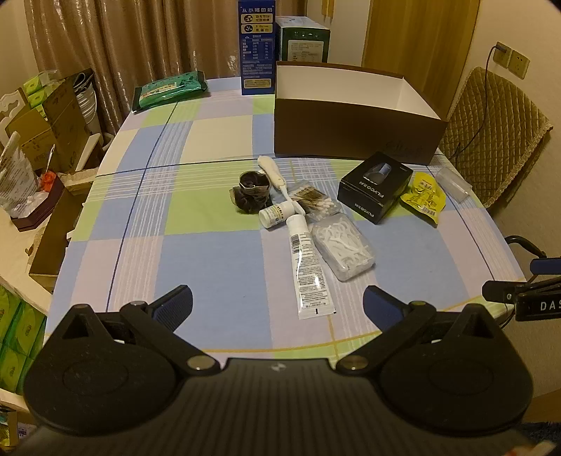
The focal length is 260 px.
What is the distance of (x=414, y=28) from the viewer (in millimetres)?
644

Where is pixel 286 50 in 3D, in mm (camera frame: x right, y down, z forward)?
(22, -447, 566)

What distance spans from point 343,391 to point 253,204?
13.74 inches

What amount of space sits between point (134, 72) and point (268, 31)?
1.289 m

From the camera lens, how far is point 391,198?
0.375 meters

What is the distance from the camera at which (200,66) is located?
1345mm

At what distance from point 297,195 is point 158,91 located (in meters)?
0.544

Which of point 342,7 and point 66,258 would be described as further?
point 342,7

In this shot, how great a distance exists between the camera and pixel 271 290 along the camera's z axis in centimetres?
32.0

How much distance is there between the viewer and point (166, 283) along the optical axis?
320 mm

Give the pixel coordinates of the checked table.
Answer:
[217, 253]

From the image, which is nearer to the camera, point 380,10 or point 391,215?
point 391,215

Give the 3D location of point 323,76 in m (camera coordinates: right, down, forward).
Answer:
(0.113, -0.373, 0.580)

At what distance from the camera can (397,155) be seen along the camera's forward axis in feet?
1.592

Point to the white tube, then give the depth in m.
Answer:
(309, 267), 0.325 m

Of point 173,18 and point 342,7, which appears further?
point 173,18

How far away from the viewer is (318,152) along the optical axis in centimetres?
48.7

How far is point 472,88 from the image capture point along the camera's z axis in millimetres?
709

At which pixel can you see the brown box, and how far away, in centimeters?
[354, 133], 45.0 centimeters

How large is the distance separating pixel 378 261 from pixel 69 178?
3.880 ft
